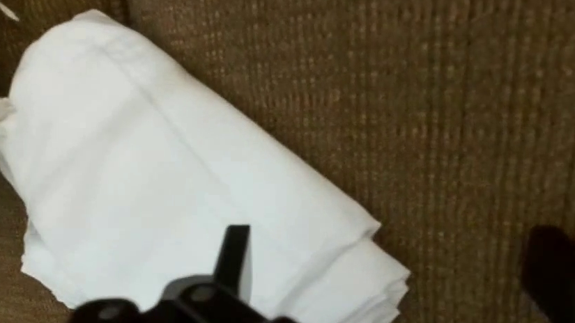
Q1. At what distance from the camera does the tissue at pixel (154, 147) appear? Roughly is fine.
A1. 21 cm

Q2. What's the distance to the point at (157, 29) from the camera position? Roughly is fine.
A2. 23 cm

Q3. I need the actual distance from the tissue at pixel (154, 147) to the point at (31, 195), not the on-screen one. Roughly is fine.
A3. 8 cm

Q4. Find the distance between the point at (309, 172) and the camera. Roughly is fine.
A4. 19 cm

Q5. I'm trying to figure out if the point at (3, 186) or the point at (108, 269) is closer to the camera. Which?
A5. the point at (108, 269)

